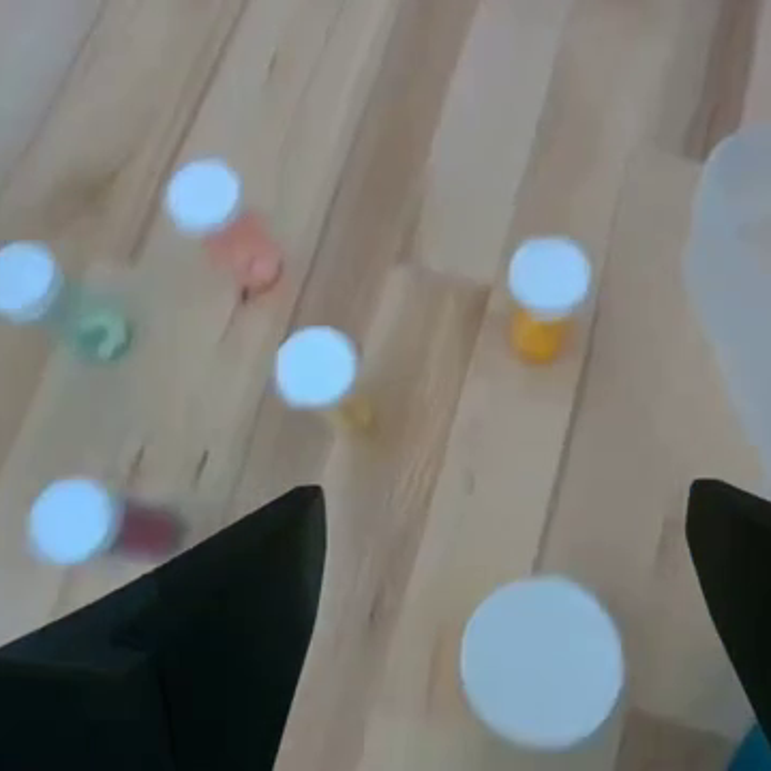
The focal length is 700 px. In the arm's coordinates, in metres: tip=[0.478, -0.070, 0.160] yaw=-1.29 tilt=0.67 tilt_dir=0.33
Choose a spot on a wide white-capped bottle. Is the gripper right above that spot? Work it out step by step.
Wide white-capped bottle: at (540, 658)
Where the gripper would land: (483, 579)
Gap right in the image ≈ 0.014 m
Gap up in the image ≈ -0.025 m
Image right, in the arm's axes = (cos(yaw), sin(yaw)) = (cos(-1.29), sin(-1.29)) = (0.277, -0.961)
Image up, in the arm's axes = (-sin(yaw), cos(yaw)) = (0.961, 0.277)
Move = gap right × image right + gap up × image up = 0.014 × (0.277, -0.961) + (-0.025) × (0.961, 0.277) = (-0.020, -0.020) m
Goal = tip + move = (0.478, -0.070) + (-0.020, -0.020) = (0.458, -0.090) m
Distance to move = √((-0.020)² + (-0.020)²) = 0.028 m
Lined up (within 0.02 m)? 0.028 ≥ 0.02, so no
